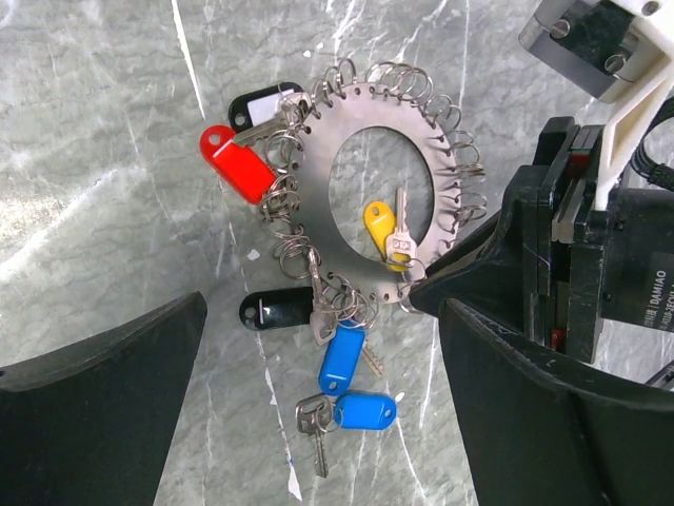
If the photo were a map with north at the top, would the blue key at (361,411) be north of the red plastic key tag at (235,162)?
no
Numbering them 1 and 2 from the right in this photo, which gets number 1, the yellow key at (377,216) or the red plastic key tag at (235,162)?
the yellow key
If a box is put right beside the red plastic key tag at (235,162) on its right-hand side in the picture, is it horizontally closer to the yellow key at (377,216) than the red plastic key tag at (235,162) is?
yes
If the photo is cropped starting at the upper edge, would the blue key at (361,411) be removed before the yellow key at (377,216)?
no
